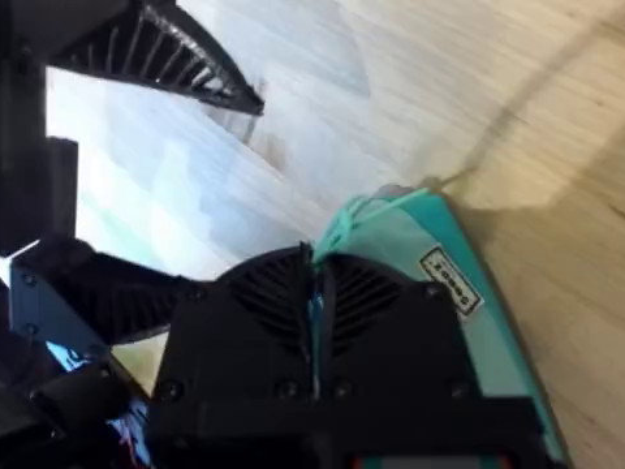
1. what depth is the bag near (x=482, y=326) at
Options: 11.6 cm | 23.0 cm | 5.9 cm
23.0 cm
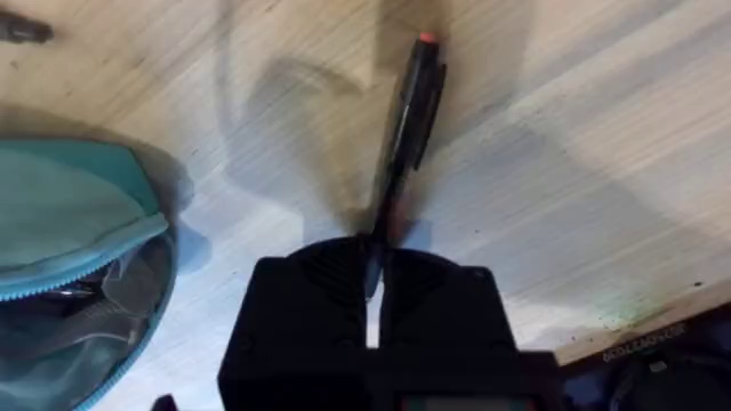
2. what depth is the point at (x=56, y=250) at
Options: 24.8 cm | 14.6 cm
14.6 cm
